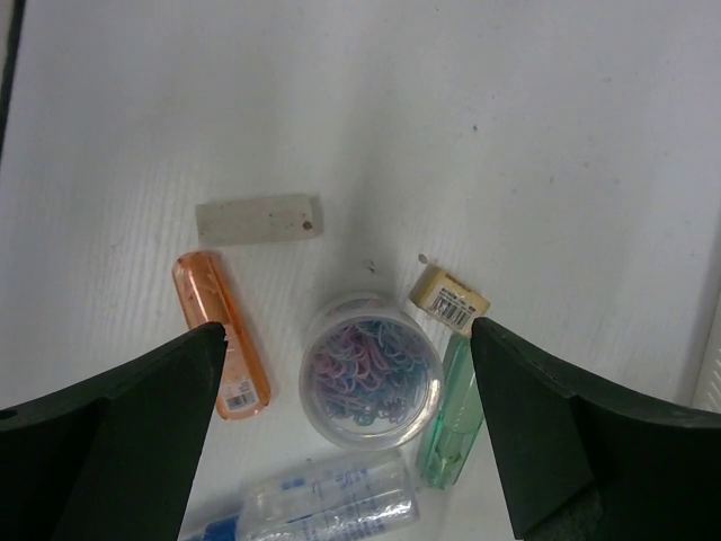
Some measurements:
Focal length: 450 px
<question>If the white block seen at (260, 218) is nudged a bit to the left in the camera view, does the horizontal gap between it and the green stick seen at (447, 423) shrink?</question>
<answer>no</answer>
<question>If the camera rolled a half turn around its lens axis, which side of the image would the orange translucent stick seen at (210, 289) be on, left or right?</question>
<answer>right</answer>
<question>Printed on a clear overhead transparency and flipped over, which side of the small yellow labelled block seen at (450, 300) would the white block seen at (260, 218) show up on, right or left?</question>
<answer>right</answer>
<question>If a waterline drawn on the image rose steadily from its bottom edge, which of the small yellow labelled block seen at (450, 300) or the green stick seen at (447, 423) would it reach last?</question>
<answer>the small yellow labelled block</answer>
<question>Which side of the orange translucent stick seen at (210, 289), right or left from the camera's view, is farther from the green stick seen at (447, 423) for a hand to reach in?</question>
<answer>left</answer>
